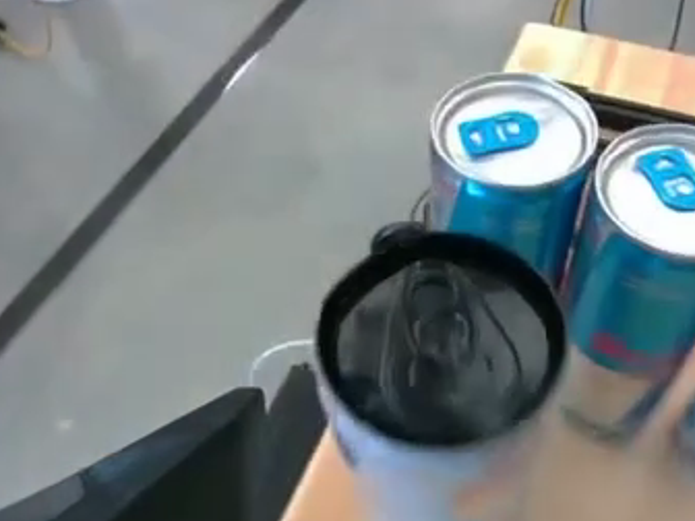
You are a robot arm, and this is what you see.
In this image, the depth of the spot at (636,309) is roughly 0.6ft.
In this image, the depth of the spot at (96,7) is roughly 7.5ft.
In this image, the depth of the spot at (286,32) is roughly 6.8ft.
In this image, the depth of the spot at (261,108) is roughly 6.2ft.
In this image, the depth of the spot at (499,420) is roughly 0.4ft.
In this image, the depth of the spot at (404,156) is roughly 5.6ft.
